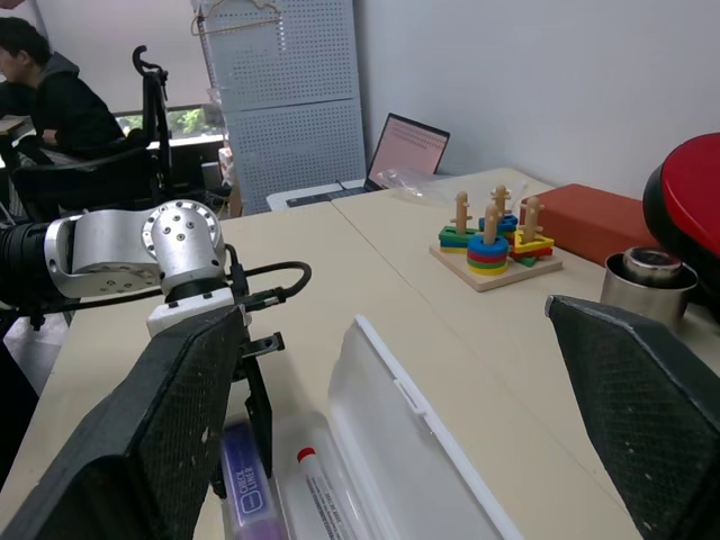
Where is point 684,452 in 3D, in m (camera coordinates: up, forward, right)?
(-0.025, 0.061, 0.046)

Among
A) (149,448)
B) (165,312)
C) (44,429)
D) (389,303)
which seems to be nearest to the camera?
(149,448)

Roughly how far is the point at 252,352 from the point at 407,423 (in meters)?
0.113

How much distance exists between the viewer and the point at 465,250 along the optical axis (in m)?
0.586

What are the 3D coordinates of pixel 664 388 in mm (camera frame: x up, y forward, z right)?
(-17, 65, 46)

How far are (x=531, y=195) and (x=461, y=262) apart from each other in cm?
31.4

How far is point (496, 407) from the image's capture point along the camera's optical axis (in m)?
0.365

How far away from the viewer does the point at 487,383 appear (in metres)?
0.390

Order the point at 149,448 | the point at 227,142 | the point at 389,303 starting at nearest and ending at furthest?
the point at 149,448
the point at 389,303
the point at 227,142

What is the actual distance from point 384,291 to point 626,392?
0.469 metres

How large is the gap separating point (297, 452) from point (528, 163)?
78.0 centimetres

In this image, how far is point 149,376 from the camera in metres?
0.067

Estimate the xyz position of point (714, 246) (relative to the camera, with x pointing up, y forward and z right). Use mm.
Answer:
(25, 400, 329)

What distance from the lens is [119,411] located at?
2.43 inches

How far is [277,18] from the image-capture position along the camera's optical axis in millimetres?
1339

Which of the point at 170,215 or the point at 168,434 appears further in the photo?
the point at 170,215

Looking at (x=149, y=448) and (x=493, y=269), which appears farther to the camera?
(x=493, y=269)

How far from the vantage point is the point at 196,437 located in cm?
7.4

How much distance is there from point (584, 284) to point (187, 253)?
453mm

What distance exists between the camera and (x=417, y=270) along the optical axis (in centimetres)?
58.5

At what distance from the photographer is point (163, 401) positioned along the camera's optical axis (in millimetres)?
64

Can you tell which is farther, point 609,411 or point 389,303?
point 389,303

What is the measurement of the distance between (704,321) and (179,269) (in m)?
0.517
